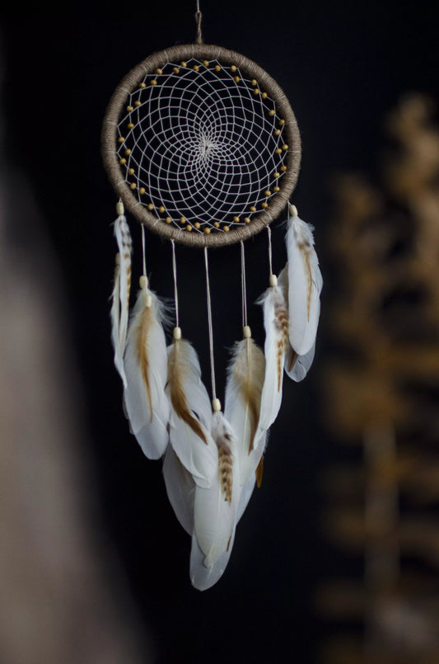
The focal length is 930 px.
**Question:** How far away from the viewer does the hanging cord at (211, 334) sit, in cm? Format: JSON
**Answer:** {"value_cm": 79.4}

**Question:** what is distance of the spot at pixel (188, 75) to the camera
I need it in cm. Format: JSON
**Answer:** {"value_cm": 79.4}

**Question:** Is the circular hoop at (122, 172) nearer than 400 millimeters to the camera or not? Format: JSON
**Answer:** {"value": false}

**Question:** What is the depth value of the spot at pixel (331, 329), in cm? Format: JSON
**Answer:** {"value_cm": 83.2}

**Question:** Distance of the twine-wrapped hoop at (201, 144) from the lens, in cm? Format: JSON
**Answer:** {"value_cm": 78.3}

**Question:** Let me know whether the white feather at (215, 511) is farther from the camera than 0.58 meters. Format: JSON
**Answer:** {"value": true}

